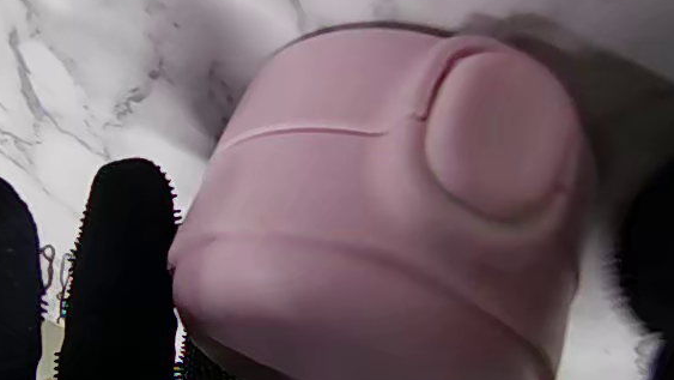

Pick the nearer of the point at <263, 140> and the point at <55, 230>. The point at <263, 140>
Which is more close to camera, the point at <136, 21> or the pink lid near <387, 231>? The pink lid near <387, 231>
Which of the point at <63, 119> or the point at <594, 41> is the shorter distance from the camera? The point at <594, 41>
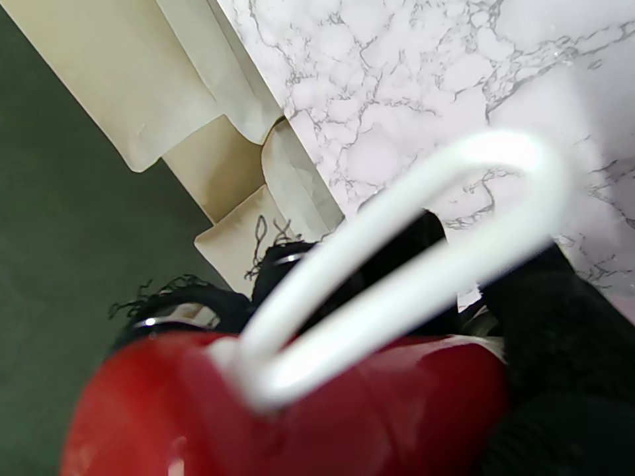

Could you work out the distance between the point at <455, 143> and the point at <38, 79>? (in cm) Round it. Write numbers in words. Forty-four centimetres
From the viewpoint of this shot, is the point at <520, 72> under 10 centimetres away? No
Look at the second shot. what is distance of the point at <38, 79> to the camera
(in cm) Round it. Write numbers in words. Forty-one centimetres
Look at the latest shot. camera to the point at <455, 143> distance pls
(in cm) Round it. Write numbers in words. Twenty-eight centimetres
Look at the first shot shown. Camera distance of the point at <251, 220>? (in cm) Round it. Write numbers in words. Eight centimetres
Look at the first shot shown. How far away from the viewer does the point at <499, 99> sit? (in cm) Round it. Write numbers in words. Nine centimetres
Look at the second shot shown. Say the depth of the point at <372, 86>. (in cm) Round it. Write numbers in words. Thirty-one centimetres
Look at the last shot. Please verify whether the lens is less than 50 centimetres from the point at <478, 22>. Yes
